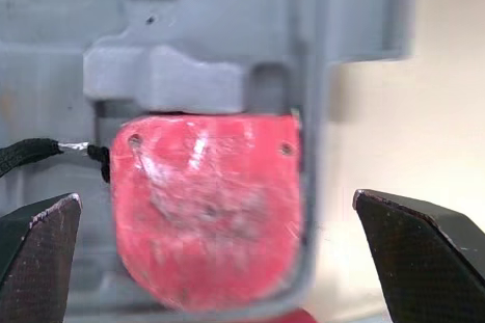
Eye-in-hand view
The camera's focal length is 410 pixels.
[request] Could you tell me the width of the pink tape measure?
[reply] 5 cm.
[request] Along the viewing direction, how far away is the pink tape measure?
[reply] 11 cm.
